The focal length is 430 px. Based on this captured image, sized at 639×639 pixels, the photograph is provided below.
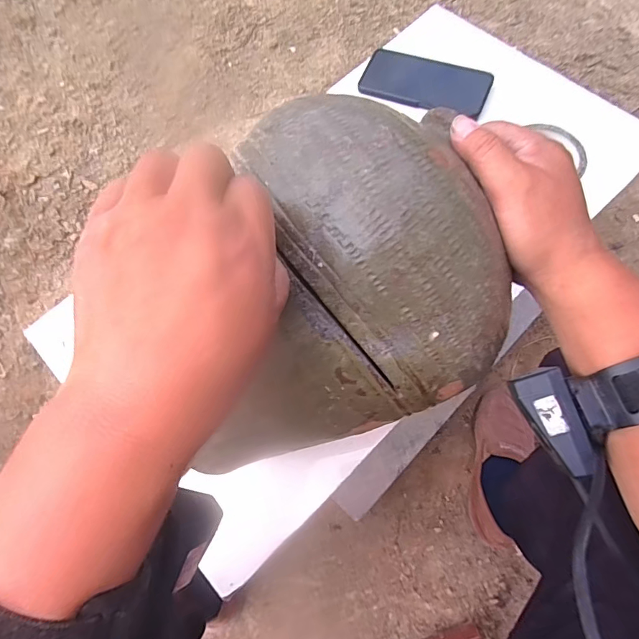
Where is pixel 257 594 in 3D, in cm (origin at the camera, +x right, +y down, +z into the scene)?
(-10.2, 45.0, 69.8)

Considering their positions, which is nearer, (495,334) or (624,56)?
(495,334)

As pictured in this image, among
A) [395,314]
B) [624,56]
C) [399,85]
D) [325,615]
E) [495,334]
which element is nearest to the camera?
[395,314]

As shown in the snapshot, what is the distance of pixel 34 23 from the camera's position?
119.2cm

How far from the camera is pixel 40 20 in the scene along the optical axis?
1195mm

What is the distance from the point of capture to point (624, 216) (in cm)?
89.1

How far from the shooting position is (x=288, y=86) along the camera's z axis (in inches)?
42.37

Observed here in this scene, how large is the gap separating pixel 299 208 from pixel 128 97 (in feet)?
3.590

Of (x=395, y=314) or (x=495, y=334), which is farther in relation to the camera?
(x=495, y=334)

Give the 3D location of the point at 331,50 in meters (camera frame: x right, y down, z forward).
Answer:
(0.031, -0.697, 1.103)

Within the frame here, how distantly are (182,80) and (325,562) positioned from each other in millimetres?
1131

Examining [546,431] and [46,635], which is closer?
[46,635]

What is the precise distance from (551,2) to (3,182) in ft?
4.749

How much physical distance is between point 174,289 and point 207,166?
60 millimetres

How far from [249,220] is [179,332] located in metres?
0.056

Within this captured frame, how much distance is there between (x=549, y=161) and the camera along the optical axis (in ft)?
0.870

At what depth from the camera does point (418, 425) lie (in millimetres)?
726

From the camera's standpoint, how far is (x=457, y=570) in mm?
692

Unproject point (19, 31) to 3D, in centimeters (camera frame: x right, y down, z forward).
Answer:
(-83.1, -79.7, 117.9)

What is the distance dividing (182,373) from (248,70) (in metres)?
1.166

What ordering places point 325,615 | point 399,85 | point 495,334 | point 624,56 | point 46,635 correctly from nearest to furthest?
1. point 46,635
2. point 495,334
3. point 399,85
4. point 325,615
5. point 624,56

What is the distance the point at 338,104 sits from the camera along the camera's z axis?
25.9 centimetres

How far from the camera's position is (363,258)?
0.231 metres
